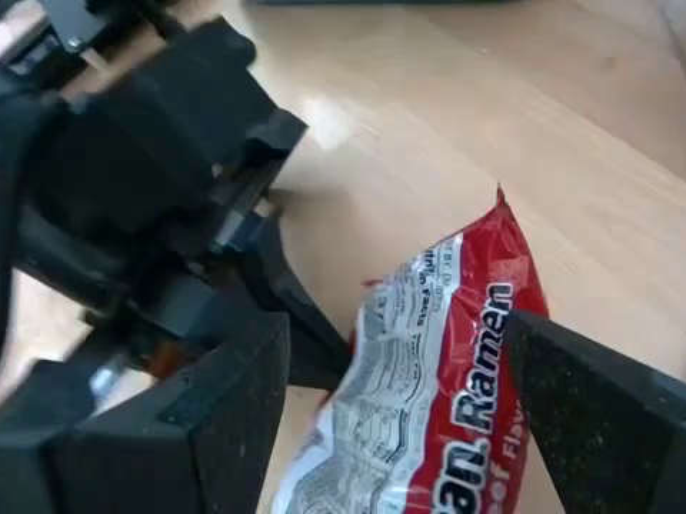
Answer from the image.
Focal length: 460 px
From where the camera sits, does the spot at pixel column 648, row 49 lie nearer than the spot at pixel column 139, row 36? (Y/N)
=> Y
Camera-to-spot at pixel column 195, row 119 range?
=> 136 millimeters or so.
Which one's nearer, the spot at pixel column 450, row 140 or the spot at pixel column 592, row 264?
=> The spot at pixel column 592, row 264, I think.
